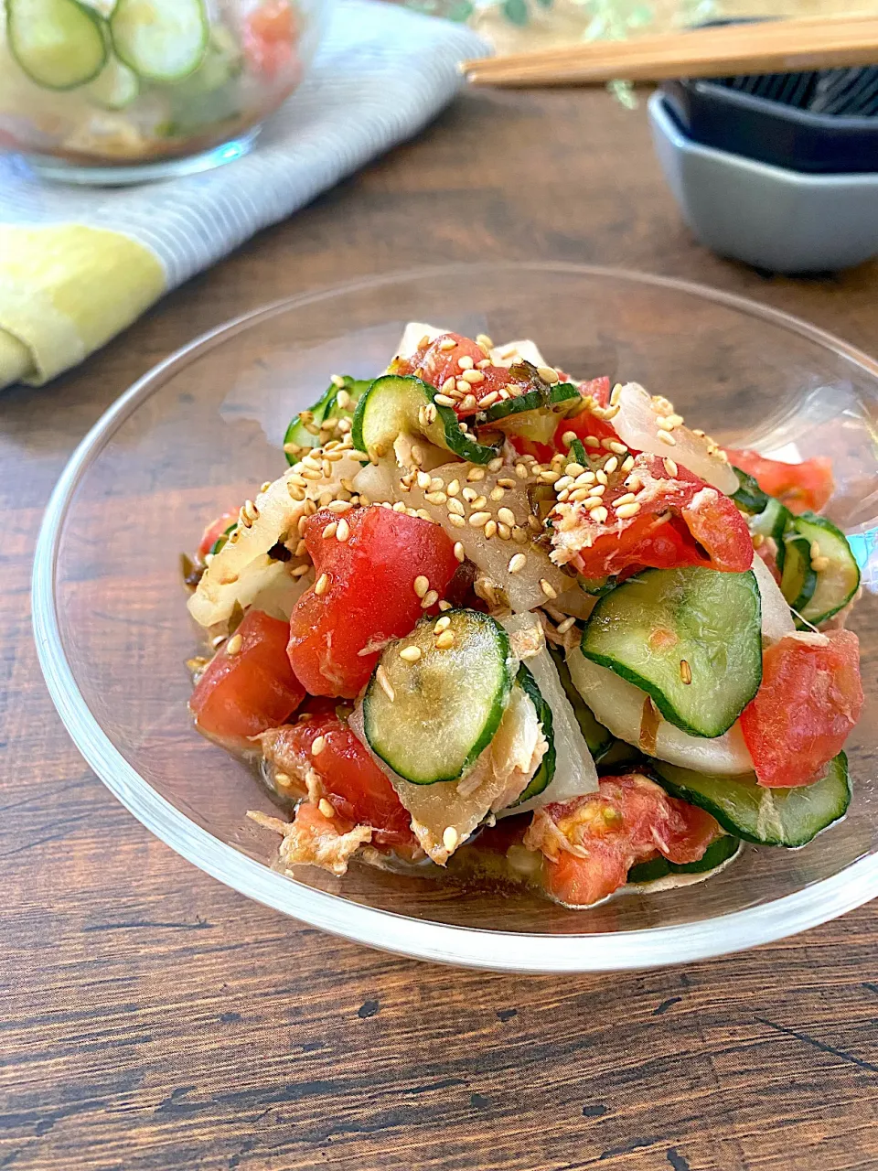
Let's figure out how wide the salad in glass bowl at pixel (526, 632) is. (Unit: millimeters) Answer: roughly 132 millimetres
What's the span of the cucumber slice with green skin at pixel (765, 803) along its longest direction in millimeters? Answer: roughly 36 millimetres
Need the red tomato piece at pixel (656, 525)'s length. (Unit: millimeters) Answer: roughly 36 millimetres
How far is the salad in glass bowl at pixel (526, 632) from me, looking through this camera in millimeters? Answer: roughly 266 millimetres
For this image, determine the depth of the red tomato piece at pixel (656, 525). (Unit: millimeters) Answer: roughly 265 millimetres
